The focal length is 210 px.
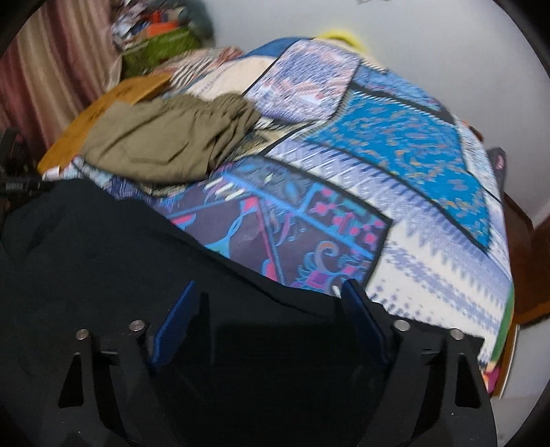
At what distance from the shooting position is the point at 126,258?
139 mm

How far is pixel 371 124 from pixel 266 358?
1.107ft

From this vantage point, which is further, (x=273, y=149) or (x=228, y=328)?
(x=273, y=149)

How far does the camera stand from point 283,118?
1.072 ft

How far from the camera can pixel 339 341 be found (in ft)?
0.39

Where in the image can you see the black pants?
[86, 241]

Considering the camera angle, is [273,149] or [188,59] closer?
[273,149]

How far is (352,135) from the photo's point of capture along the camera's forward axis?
0.25 meters

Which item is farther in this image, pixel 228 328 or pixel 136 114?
pixel 136 114

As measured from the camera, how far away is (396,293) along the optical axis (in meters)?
0.16

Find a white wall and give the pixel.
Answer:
(447, 52)

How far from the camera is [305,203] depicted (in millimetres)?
176

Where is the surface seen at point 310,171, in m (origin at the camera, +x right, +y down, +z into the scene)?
(0.038, -0.052, 0.187)

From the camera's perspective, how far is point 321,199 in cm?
17.7

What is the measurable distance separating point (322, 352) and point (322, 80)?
0.45m

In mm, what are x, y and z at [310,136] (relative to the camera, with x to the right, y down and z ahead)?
(50, -110, 236)

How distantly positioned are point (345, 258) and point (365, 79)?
0.43 meters

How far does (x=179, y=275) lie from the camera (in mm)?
139
